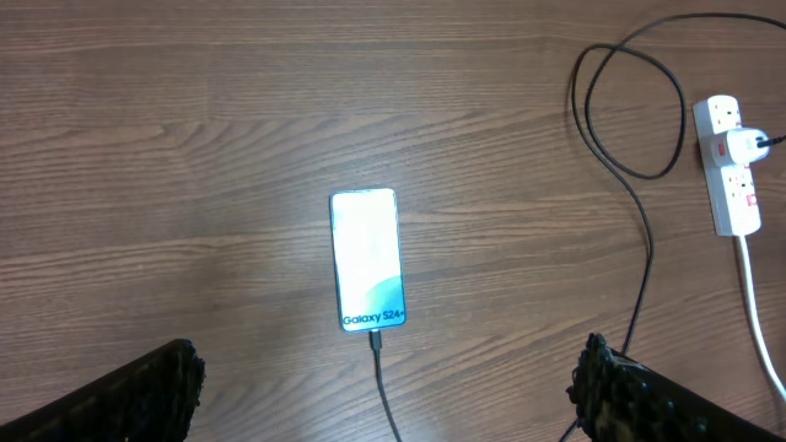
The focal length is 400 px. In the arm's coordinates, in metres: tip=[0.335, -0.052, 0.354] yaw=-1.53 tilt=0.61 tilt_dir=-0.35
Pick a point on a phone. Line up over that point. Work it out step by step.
Phone: at (364, 214)
Where the gripper would land: (308, 282)
Offset right in the picture ≈ 0.059 m
Offset up in the picture ≈ 0.079 m
Picture right, in the arm's axes = (cos(yaw), sin(yaw)) = (cos(-1.53), sin(-1.53)) = (0.041, -0.999)
Picture up, in the arm's axes = (-sin(yaw), cos(yaw)) = (0.999, 0.041)
Move = offset right × picture right + offset up × picture up = 0.059 × (0.041, -0.999) + 0.079 × (0.999, 0.041) = (0.081, -0.056) m
Target = tip + move = (0.335, -0.052) + (0.081, -0.056) = (0.416, -0.108) m
Length of the move = √(0.081² + (-0.056)²) = 0.098 m
Lined up before moving (within 0.02 m)? 0.098 ≥ 0.02, so no
